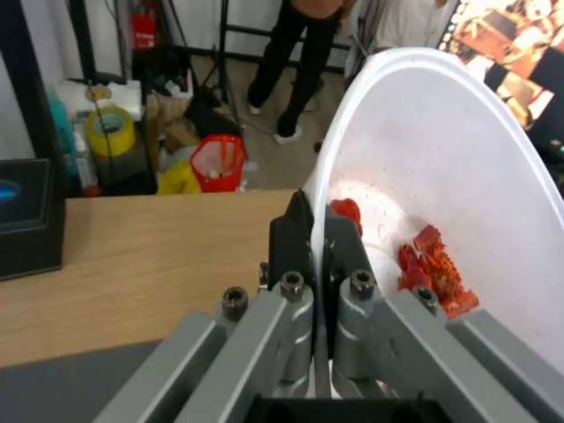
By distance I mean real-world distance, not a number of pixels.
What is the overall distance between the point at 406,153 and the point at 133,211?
55.9 centimetres

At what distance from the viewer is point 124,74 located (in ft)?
4.994

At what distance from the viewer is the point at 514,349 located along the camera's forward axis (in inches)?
2.96

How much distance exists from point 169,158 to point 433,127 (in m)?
1.594

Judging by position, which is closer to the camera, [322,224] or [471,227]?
[322,224]

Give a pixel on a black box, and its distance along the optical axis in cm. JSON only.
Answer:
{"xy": [26, 217], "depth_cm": 43.5}

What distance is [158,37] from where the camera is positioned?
84.72 inches

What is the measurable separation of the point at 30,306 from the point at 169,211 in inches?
10.26

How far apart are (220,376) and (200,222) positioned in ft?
1.912

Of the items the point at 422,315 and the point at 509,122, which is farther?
the point at 509,122

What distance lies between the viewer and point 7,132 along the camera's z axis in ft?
2.163

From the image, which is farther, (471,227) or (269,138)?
(269,138)

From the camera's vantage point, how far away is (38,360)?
41.5 centimetres

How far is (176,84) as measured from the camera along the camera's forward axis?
1.908m

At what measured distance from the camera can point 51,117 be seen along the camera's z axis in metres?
0.627

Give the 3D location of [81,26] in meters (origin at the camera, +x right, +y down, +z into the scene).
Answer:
(-0.691, -0.491, 0.974)

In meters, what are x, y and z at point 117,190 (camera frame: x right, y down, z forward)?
(-0.487, -0.054, 0.844)

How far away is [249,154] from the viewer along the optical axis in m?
2.036
